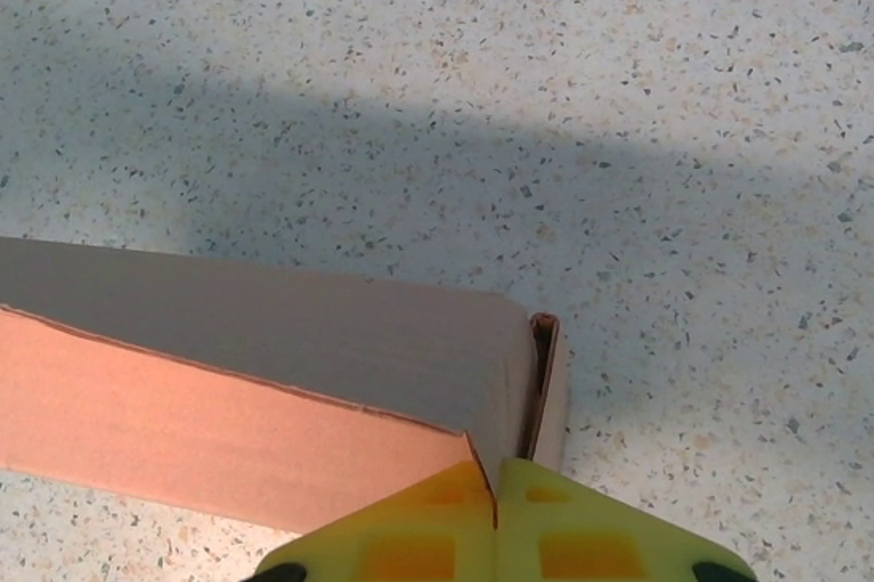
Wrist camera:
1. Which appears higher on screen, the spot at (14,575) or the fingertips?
the fingertips
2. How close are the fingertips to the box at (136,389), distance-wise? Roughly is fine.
0.06 metres
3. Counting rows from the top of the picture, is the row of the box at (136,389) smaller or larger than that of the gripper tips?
smaller
